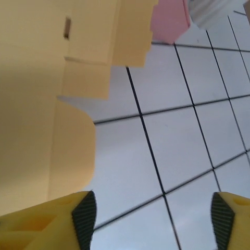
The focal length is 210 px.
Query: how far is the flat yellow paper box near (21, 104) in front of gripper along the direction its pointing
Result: 0.10 m.
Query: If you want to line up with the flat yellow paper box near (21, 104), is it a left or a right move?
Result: Left.
